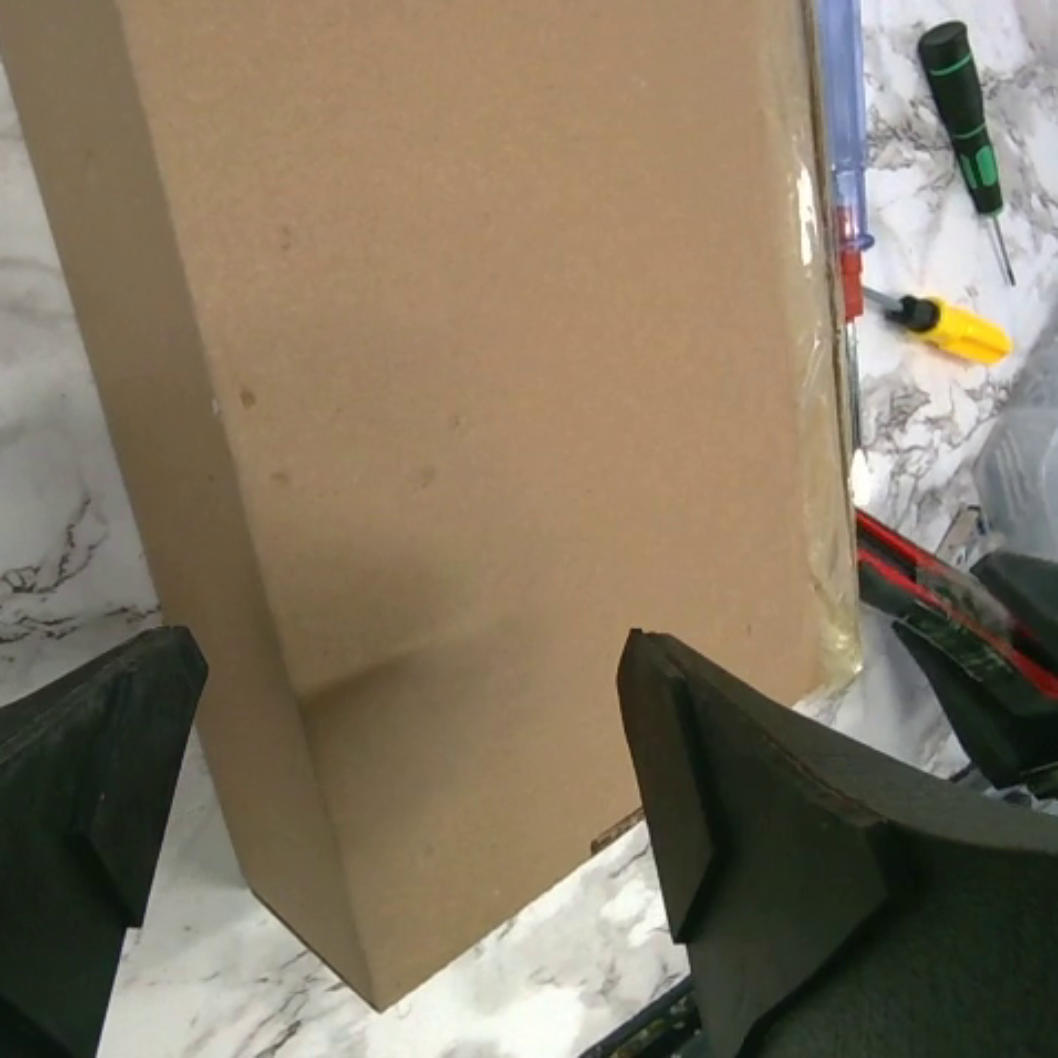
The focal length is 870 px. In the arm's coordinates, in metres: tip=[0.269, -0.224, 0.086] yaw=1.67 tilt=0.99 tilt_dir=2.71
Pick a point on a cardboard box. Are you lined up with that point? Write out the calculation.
Cardboard box: pixel (450, 288)
Going straight down, the gripper lands at: (371, 642)
Offset right in the picture ≈ 0.016 m
Offset up in the picture ≈ 0.065 m
Picture right, in the arm's axes = (cos(yaw), sin(yaw)) = (cos(1.67), sin(1.67)) = (-0.099, 0.995)
Picture up, in the arm's axes = (-sin(yaw), cos(yaw)) = (-0.995, -0.099)
Move = offset right · picture right + offset up · picture up = 0.016 · (-0.099, 0.995) + 0.065 · (-0.995, -0.099) = (-0.066, 0.009) m
New position = tip + move = (0.269, -0.224) + (-0.066, 0.009) = (0.203, -0.215) m
Length of the move = √((-0.066)² + 0.009²) = 0.067 m
Lined up (within 0.02 m)? 0.067 ≥ 0.02, so no
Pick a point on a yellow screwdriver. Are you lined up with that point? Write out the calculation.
Yellow screwdriver: pixel (948, 326)
Going straight down, the gripper lands at: (371, 642)
Offset right in the picture ≈ 0.333 m
Offset up in the picture ≈ 0.098 m
Picture right, in the arm's axes = (cos(yaw), sin(yaw)) = (cos(1.67), sin(1.67)) = (-0.099, 0.995)
Picture up, in the arm's axes = (-sin(yaw), cos(yaw)) = (-0.995, -0.099)
Move = offset right · picture right + offset up · picture up = 0.333 · (-0.099, 0.995) + 0.098 · (-0.995, -0.099) = (-0.130, 0.322) m
New position = tip + move = (0.269, -0.224) + (-0.130, 0.322) = (0.139, 0.098) m
Length of the move = √((-0.130)² + 0.322²) = 0.347 m
Lined up (within 0.02 m)? 0.347 ≥ 0.02, so no
